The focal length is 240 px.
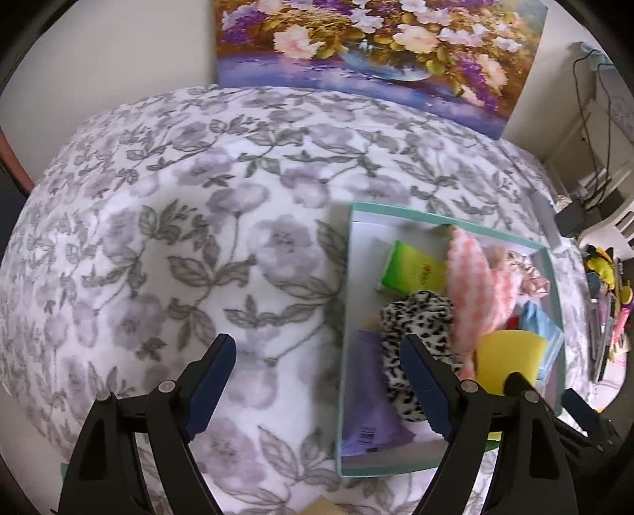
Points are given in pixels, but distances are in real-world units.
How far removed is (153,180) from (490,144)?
577 millimetres

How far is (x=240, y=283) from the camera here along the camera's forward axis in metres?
0.207

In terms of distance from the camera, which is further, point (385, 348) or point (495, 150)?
point (495, 150)

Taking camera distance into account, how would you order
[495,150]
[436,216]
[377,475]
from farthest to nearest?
[495,150] > [436,216] > [377,475]

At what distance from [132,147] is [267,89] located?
0.836 feet

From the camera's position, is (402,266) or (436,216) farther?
(436,216)

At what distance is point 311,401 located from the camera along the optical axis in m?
0.173

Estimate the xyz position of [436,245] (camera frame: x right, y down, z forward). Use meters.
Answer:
(0.127, -0.028, 0.233)

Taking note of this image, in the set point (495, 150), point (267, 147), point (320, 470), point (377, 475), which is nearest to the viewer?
point (377, 475)

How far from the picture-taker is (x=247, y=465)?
146 mm

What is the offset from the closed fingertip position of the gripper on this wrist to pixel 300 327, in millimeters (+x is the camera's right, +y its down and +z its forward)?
(-12, 11, 66)

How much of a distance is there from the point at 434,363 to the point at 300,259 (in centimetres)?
15.7

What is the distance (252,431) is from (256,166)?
0.272 m

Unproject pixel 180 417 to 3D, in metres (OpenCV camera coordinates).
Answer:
(-0.044, 0.047, 0.059)

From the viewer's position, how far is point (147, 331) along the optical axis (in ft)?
0.595

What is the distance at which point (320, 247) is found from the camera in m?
0.226

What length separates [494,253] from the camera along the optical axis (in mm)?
207

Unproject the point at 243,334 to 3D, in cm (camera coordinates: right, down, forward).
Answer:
(-5.9, 5.2, 19.0)

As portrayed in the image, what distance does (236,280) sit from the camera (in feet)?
0.681

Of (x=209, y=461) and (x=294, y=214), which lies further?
(x=294, y=214)

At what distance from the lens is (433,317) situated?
131mm

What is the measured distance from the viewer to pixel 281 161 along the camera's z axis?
265mm

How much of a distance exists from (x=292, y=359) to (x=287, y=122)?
306 millimetres

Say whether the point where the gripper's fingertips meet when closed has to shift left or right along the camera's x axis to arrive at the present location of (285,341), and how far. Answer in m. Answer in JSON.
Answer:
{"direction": "left", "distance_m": 0.025}

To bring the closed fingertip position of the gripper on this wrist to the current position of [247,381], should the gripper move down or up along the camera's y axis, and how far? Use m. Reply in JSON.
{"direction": "down", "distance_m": 0.053}

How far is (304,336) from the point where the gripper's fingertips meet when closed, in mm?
66

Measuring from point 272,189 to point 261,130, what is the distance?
0.379ft
